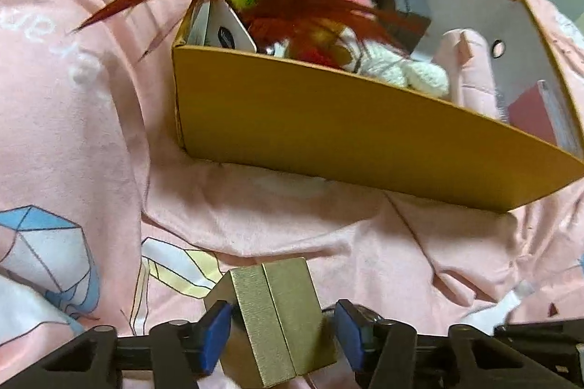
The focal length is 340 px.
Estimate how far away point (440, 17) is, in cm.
29.8
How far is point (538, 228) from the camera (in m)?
0.26
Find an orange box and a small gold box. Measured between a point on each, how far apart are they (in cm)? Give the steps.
Orange box: at (243, 107), depth ≈ 17.8 cm
Small gold box: at (279, 340), depth ≈ 14.0 cm
Difference in the image plane ≈ 11.4 cm
Depth difference = 17.8 − 14.0 = 3.8 cm
Distance = √(difference in the image plane² + depth difference²) = √(11.4² + 3.8²) = 12.0 cm
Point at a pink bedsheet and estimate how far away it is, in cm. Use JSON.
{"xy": [65, 213], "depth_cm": 12.7}
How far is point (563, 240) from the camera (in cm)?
23.5
